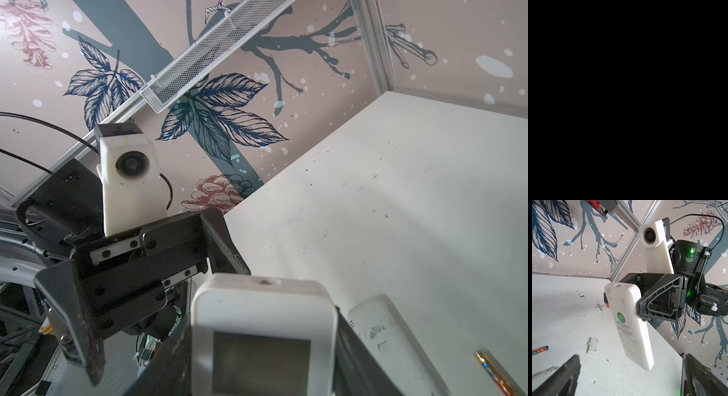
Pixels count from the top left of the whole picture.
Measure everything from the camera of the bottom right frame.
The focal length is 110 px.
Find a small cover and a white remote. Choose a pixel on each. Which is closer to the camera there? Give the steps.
Small cover: pixel (592, 348), depth ≈ 35.0 cm
White remote: pixel (629, 325), depth ≈ 13.7 cm
Comparison: 13.7 < 35.0
Closer: white remote
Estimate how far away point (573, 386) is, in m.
0.084
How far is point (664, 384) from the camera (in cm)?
42.6
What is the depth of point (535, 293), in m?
0.379
